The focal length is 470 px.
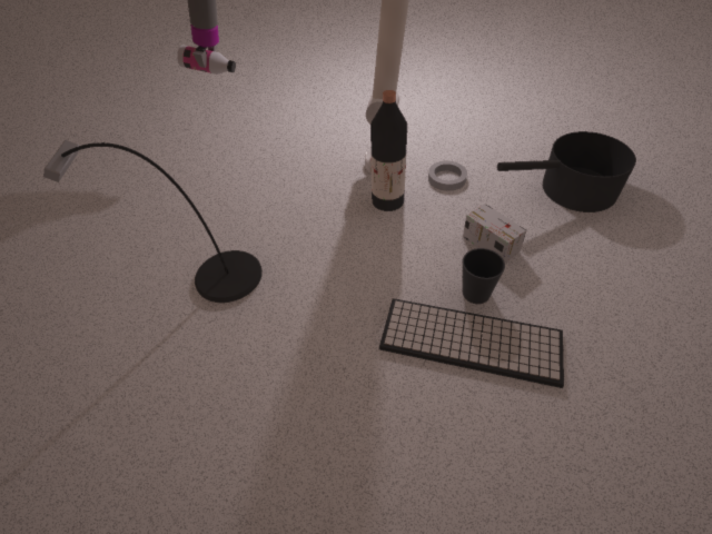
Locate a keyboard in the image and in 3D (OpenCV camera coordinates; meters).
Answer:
(475,342), at (0.242, 0.152, 0.950)

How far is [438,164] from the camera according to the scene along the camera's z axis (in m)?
1.339

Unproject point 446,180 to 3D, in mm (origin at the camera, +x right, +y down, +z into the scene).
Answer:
(249, -237, 1288)

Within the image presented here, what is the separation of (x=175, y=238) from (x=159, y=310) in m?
0.233

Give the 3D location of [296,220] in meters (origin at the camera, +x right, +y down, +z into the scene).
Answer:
(-0.157, -0.122, 1.239)

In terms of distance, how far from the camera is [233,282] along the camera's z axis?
1.082 m

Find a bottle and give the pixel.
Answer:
[211,61]

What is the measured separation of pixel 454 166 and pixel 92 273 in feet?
3.241

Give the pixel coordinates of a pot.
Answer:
[583,159]

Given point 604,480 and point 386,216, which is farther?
point 386,216

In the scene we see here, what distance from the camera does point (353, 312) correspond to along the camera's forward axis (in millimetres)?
1033

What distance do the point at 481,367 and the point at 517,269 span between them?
0.294m

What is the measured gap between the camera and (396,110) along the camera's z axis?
1064 millimetres

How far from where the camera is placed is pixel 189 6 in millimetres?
1122

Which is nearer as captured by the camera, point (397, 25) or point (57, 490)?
point (57, 490)

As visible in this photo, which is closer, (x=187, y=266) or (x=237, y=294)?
(x=237, y=294)

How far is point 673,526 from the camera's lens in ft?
2.402

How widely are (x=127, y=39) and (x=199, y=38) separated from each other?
1185mm

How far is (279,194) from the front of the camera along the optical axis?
1316mm

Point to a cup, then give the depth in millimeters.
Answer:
[484,268], 1036 millimeters

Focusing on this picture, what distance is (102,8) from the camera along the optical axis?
2.348 meters
